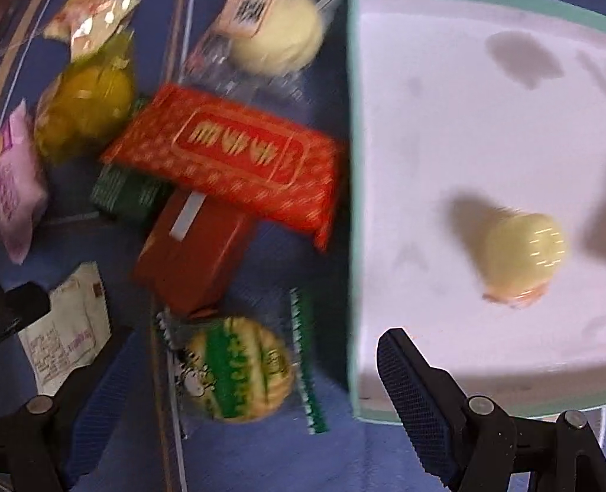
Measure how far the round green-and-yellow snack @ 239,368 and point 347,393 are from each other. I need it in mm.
53mm
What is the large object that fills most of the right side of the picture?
A white tray with a pale green rim
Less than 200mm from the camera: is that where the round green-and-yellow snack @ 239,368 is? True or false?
true
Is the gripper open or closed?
Open
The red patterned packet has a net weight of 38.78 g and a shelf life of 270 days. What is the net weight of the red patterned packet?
The red patterned packet has a net weight of 38.78 g.
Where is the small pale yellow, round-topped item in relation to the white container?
The small pale yellow item is in the white container.
